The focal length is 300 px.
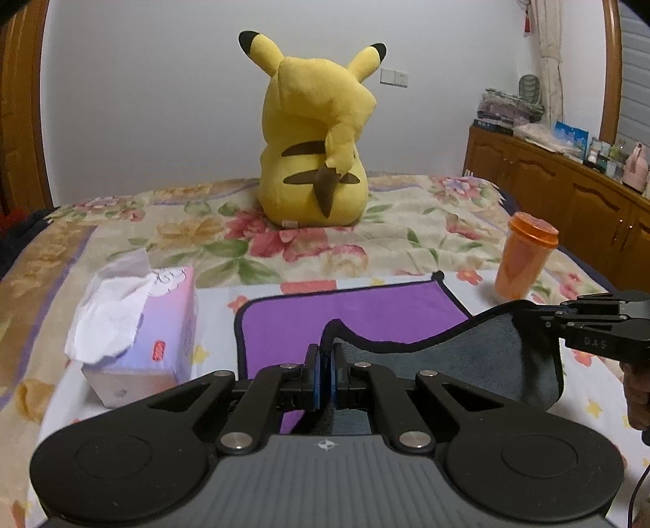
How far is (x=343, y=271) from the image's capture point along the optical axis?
1.592 feet

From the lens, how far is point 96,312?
8.39 inches

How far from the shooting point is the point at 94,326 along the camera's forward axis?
0.661 feet

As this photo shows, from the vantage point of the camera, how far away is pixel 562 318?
0.20m

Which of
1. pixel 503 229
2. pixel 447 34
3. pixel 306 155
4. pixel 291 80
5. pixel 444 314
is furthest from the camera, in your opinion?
pixel 447 34

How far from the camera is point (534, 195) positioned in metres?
1.26

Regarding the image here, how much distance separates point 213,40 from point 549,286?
63.51 inches

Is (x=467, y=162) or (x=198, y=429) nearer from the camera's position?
(x=198, y=429)

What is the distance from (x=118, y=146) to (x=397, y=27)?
5.282ft

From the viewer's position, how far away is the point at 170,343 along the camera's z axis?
22.3 centimetres

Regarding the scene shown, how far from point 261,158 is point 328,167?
196 mm

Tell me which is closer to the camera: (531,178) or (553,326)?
(553,326)

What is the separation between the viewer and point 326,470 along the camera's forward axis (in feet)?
0.17

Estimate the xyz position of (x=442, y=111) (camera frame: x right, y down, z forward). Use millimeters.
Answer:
(697, -1029, 1534)

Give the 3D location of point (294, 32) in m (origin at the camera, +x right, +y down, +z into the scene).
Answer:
(-0.163, -1.230, 1.113)

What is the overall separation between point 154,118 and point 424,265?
1433mm

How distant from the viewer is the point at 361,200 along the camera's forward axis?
613mm

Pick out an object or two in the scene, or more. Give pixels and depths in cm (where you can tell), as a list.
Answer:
- purple microfiber towel [349,317]
- tissue box [142,333]: 22.0 cm
- floral bedspread [406,231]: 62.7 cm
